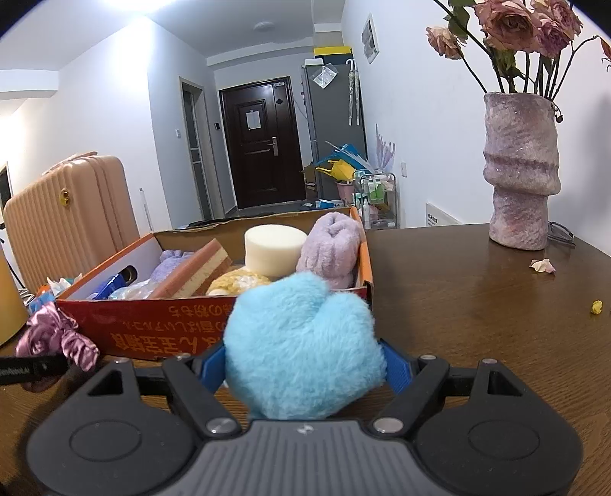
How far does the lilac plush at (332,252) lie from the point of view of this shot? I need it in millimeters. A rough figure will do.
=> Its depth is about 211 mm.
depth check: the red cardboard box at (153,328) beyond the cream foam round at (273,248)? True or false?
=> False
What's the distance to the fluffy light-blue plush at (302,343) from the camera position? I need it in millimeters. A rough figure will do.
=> Maybe 118 mm.
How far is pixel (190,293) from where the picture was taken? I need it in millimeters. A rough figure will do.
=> Maybe 226 mm.
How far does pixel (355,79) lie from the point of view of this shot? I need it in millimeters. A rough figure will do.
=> It's roughly 2342 mm from the lens.
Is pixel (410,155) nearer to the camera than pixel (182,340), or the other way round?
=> Pixel (182,340) is in front.
